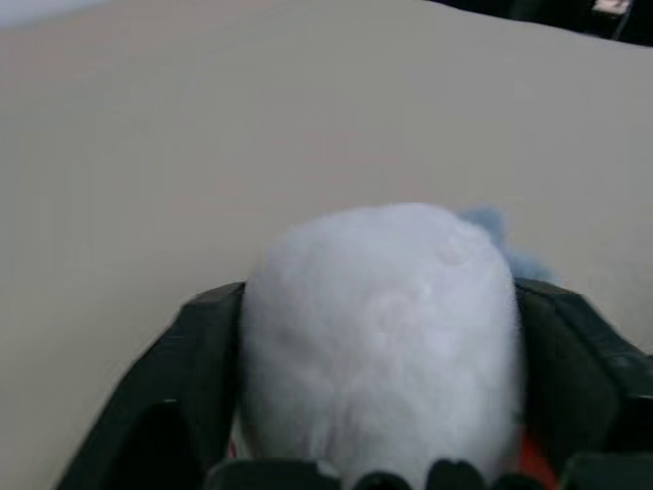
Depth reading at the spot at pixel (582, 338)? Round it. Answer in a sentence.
I'd estimate 0.07 m.
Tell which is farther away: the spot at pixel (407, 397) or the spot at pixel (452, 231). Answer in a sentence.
The spot at pixel (452, 231) is more distant.
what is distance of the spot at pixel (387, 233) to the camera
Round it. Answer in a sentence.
The depth is 0.08 m.
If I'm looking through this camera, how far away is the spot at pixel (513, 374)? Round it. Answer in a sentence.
The spot at pixel (513, 374) sits about 0.07 m away.
